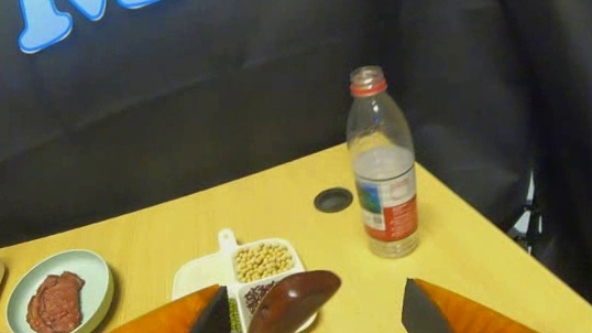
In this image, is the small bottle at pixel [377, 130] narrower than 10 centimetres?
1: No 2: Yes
2
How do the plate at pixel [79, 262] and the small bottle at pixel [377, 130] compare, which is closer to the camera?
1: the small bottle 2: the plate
1
